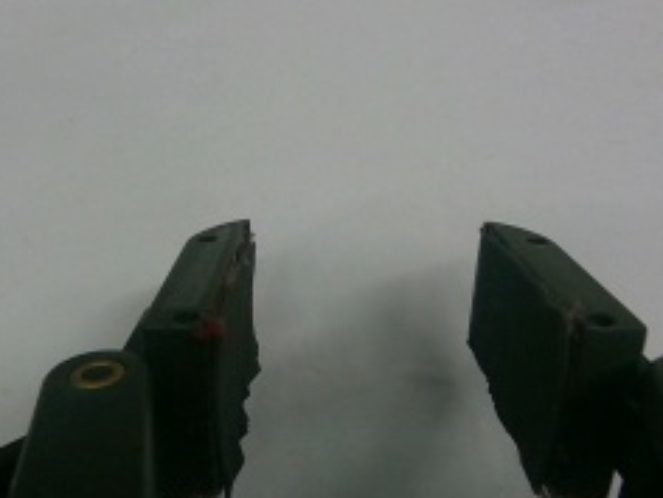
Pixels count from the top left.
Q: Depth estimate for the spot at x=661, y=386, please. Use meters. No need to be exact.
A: 0.07
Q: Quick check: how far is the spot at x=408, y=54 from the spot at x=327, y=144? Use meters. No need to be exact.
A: 0.04
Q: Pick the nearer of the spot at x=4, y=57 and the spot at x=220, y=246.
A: spot at x=220, y=246
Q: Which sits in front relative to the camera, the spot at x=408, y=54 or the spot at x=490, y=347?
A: spot at x=490, y=347
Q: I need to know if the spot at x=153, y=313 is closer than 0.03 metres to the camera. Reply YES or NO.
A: NO
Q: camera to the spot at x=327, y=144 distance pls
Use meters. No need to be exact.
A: 0.15
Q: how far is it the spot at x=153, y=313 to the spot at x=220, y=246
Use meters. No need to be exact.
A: 0.02
